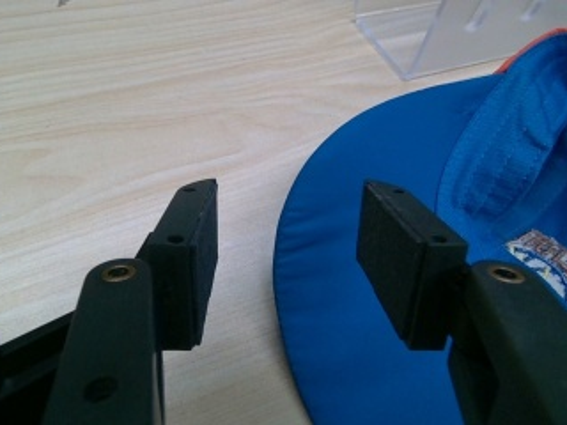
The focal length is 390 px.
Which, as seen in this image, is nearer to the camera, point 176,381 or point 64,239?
point 176,381

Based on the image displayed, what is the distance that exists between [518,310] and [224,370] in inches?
3.82

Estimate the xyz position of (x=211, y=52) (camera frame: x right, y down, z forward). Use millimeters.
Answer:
(-42, -92, 219)

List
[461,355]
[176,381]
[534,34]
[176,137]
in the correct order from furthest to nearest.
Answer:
[534,34], [176,137], [176,381], [461,355]

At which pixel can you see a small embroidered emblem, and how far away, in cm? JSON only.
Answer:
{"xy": [564, 262], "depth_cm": 15.9}

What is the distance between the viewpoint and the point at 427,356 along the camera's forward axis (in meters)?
0.137

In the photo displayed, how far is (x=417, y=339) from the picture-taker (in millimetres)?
83

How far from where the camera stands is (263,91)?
0.679ft

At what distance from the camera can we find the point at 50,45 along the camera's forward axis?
20.8cm

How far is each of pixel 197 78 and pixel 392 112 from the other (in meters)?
0.113

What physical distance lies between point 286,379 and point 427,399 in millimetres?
48

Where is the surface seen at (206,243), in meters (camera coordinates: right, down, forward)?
(-0.019, 0.007, 0.092)

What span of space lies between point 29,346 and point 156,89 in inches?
6.43

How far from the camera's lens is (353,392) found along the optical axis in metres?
0.129

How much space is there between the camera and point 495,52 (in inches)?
9.21

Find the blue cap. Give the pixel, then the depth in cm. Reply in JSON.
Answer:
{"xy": [341, 282], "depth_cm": 13.8}

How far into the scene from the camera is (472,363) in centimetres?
7.1

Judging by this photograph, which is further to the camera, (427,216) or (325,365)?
(325,365)

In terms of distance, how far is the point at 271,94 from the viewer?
0.676 feet
